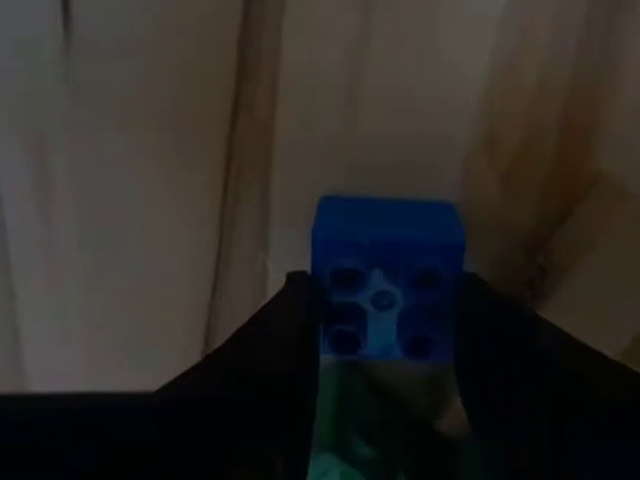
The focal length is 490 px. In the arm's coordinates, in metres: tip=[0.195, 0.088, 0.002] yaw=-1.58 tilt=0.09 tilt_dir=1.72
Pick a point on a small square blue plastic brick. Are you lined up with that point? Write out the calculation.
Small square blue plastic brick: at (385, 240)
Going straight down, the gripper lands at: (392, 298)
Gap right in the image ~ -0.001 m
Gap up in the image ~ 0.017 m
Image right, in the arm's axes = (cos(yaw), sin(yaw)) = (cos(-1.58), sin(-1.58)) = (-0.009, -1.000)
Image up, in the arm's axes = (-sin(yaw), cos(yaw)) = (1.000, -0.009)
Move = gap right * image right + gap up * image up = -0.001 * (-0.009, -1.000) + 0.017 * (1.000, -0.009) = (0.017, 0.001) m
Target = tip + move = (0.195, 0.088) + (0.017, 0.001) = (0.212, 0.089) m
Length of the move = sqrt(0.017**2 + 0.001**2) = 0.017 m
Lined up (within 0.02 m)? 0.017 < 0.02, so yes
